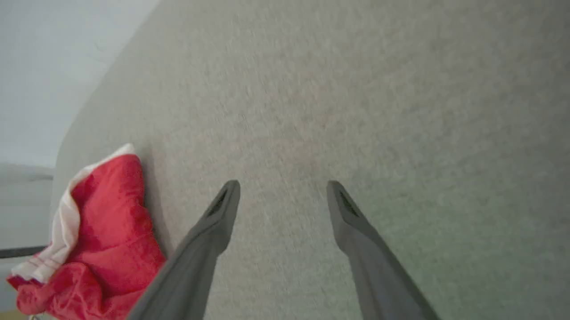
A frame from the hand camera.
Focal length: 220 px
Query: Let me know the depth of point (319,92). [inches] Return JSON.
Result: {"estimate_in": 5.9}
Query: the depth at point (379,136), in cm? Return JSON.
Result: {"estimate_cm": 12.4}
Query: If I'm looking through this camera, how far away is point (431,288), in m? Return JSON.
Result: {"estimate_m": 0.098}
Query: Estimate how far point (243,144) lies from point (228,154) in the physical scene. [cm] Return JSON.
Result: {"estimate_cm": 1.7}
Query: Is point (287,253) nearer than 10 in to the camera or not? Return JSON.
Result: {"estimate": true}
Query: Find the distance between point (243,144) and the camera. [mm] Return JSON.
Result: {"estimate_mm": 175}
